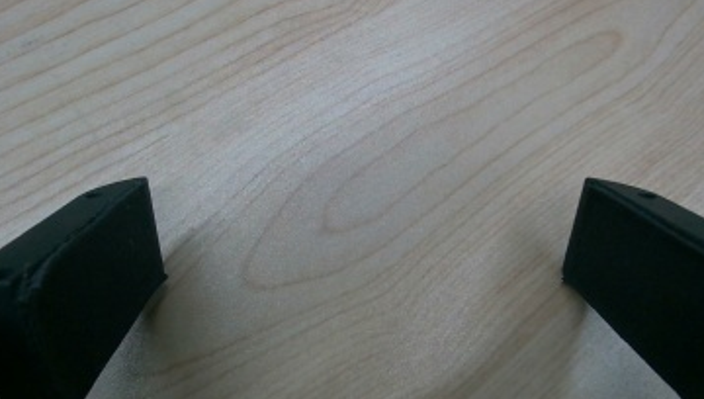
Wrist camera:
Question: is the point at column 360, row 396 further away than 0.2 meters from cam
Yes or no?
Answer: no

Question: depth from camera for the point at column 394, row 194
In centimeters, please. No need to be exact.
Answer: 11 centimeters

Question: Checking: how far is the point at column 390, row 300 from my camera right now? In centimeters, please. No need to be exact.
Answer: 10 centimeters

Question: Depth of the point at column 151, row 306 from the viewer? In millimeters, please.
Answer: 92 millimeters

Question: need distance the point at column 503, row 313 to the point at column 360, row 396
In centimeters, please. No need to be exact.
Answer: 4 centimeters

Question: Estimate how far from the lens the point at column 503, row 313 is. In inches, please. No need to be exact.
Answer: 4 inches

